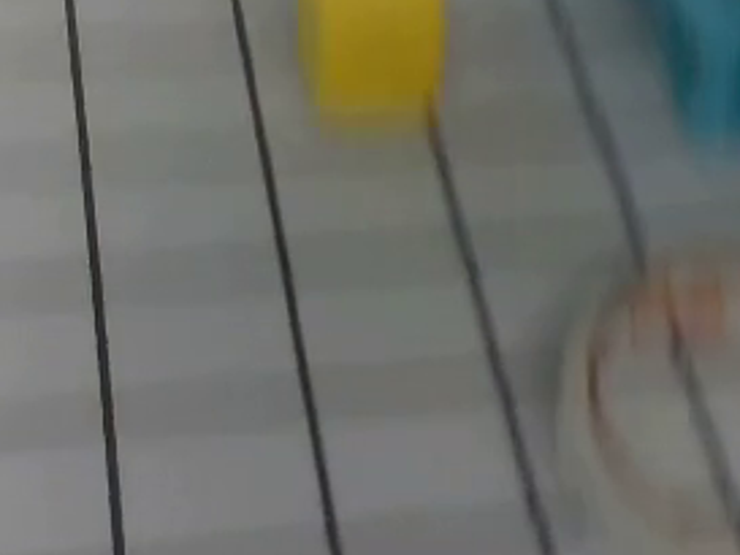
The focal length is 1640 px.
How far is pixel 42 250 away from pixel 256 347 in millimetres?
67

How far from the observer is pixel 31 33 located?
51.5cm

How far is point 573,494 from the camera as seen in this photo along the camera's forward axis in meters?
0.411

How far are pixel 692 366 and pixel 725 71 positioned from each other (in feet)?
0.280

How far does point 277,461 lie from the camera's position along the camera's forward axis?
1.362 ft

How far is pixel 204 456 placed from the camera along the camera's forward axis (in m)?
0.414

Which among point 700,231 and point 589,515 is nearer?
point 589,515

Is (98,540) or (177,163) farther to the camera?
(177,163)

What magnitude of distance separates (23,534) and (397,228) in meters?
0.142

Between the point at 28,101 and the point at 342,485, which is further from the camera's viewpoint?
the point at 28,101

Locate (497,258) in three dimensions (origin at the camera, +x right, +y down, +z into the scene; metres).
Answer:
(0.036, -0.005, 0.469)

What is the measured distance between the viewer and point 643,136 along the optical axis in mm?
510

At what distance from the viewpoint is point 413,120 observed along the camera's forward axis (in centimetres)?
50.5

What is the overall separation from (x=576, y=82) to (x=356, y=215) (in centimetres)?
9.6

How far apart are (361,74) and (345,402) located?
0.331 ft

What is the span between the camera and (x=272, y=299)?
1.481 ft

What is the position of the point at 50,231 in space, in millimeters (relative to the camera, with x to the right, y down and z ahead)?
(-89, -13, 460)

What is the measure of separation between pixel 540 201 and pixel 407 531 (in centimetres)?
12.5

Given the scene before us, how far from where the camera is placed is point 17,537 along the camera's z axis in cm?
39.3

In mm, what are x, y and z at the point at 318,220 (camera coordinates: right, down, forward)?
(-15, -16, 473)

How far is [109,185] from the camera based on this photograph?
474 millimetres
